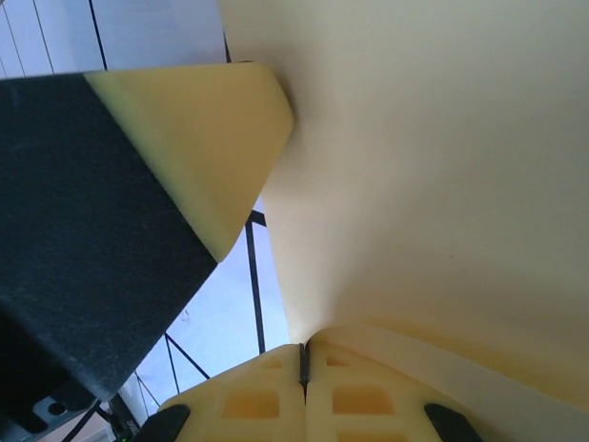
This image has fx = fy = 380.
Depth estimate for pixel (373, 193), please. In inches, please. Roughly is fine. 3 inches
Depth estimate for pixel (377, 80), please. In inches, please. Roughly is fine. 3 inches
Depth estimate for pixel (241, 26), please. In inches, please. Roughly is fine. 4 inches
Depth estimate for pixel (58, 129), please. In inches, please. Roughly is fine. 2 inches
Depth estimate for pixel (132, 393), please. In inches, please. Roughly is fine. 15 inches
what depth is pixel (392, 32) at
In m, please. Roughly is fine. 0.06 metres
